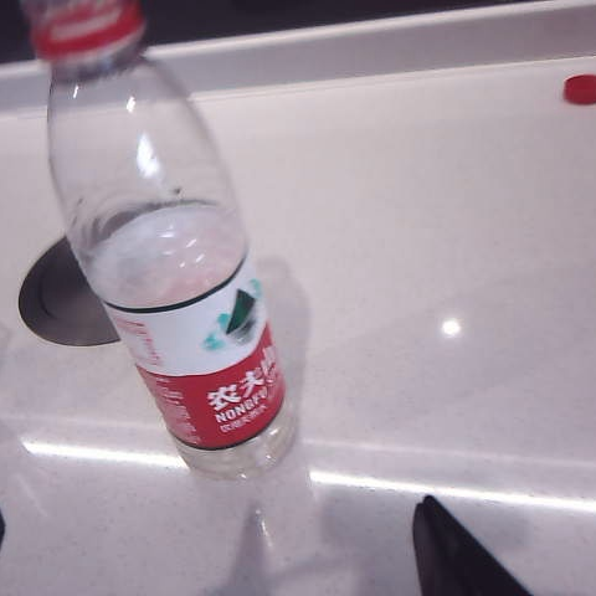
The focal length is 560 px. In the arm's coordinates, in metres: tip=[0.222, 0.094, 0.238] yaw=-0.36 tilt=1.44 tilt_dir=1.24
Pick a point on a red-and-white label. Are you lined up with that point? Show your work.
Red-and-white label: pixel (214, 370)
Spot straight below the gripper: below the picture
Gap right in the picture: about -0.027 m
Gap up in the picture: about 0.106 m
Picture right, in the arm's axes = (cos(yaw), sin(yaw)) = (cos(-0.36), sin(-0.36)) = (0.936, -0.352)
Picture up, in the arm's axes = (-sin(yaw), cos(yaw)) = (0.352, 0.936)
Move = gap right * picture right + gap up * picture up = -0.027 * (0.936, -0.352) + 0.106 * (0.352, 0.936) = (0.012, 0.109) m
Goal = tip + move = (0.222, 0.094) + (0.012, 0.109) = (0.234, 0.203) m
Length of the move = sqrt(0.012^2 + 0.109^2) = 0.110 m
Lined up (within 0.02 m)? 0.110 >= 0.02, so no
